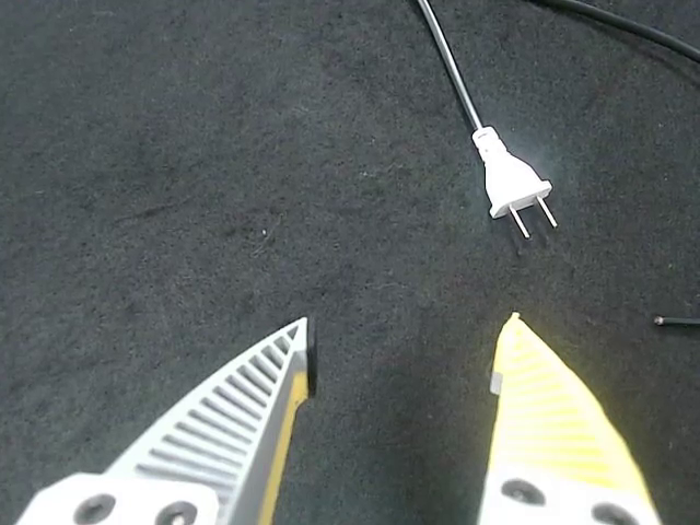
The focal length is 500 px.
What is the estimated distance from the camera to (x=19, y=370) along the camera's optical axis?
0.179m

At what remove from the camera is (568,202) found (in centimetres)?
21.2

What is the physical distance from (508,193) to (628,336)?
0.073 meters

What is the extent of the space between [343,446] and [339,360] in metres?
0.030

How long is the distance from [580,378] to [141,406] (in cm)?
16.2

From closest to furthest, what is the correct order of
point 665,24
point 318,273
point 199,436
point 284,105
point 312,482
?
point 199,436 < point 312,482 < point 318,273 < point 284,105 < point 665,24

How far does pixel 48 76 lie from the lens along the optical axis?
0.217m

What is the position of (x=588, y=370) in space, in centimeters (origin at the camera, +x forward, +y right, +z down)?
(19.0, 9.5, 4.3)

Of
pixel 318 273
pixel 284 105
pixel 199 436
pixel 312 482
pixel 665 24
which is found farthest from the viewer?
pixel 665 24

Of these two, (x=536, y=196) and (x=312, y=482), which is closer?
(x=312, y=482)

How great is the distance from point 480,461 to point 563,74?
17.4 cm

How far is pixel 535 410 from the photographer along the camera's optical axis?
9.9 centimetres

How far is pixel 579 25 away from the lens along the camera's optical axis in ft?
0.791

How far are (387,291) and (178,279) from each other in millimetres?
81

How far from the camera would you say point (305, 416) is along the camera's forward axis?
0.588 feet

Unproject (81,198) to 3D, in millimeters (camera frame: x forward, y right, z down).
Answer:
(200, -103, -23)

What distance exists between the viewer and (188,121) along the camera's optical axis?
214 mm

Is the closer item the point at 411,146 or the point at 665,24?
the point at 411,146

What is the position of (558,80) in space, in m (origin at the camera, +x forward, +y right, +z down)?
(0.230, 0.101, -0.081)

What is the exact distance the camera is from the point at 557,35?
0.783 ft

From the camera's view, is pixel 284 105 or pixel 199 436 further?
pixel 284 105

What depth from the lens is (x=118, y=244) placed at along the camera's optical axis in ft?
0.641
